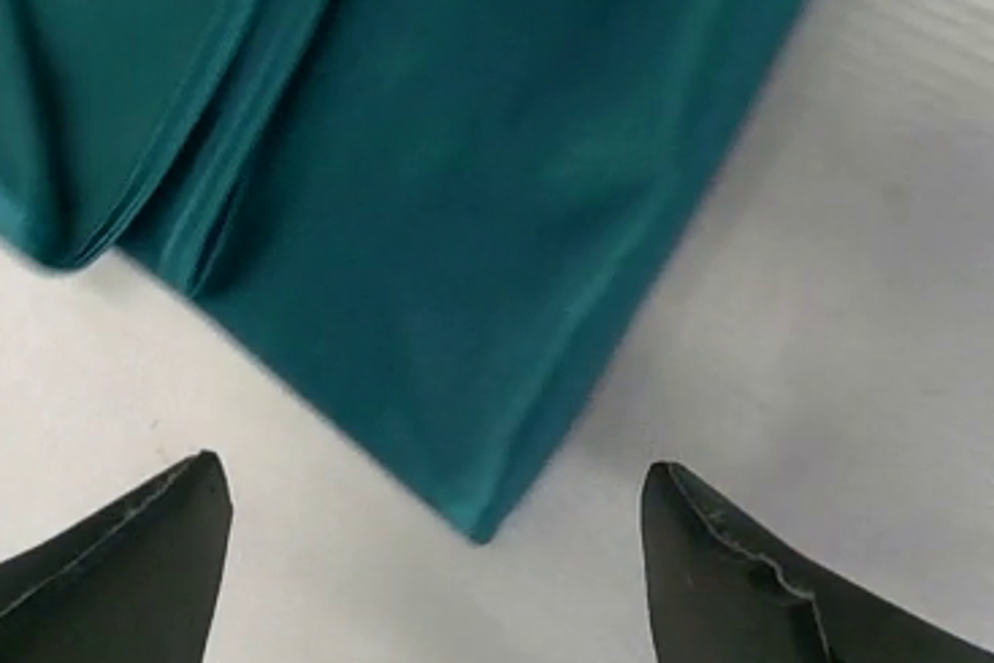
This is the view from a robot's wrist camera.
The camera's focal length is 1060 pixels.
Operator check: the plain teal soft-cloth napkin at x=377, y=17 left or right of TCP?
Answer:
left
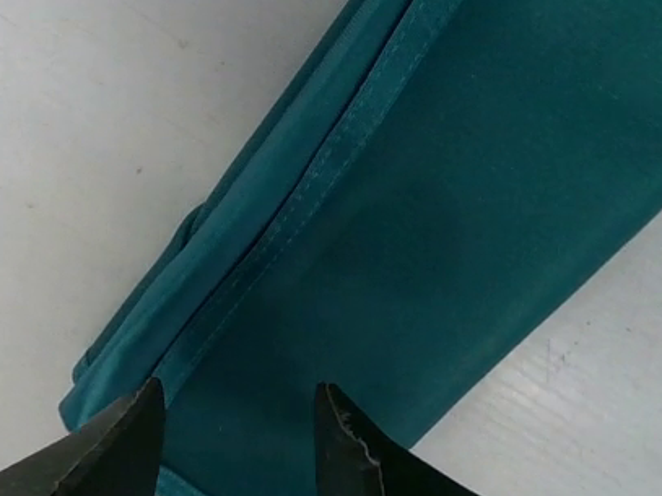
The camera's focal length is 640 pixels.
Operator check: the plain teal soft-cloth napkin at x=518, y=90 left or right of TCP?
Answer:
right
